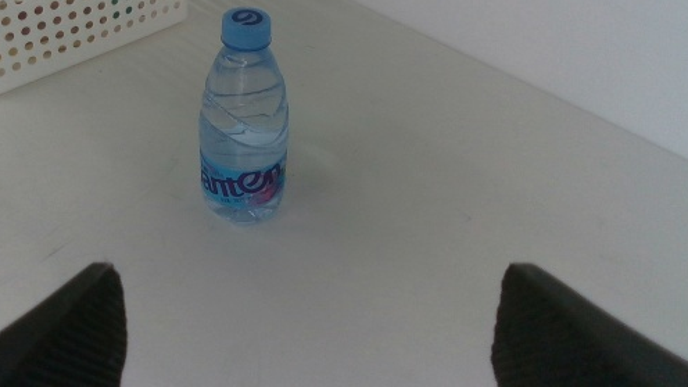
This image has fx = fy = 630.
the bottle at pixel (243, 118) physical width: 6 cm
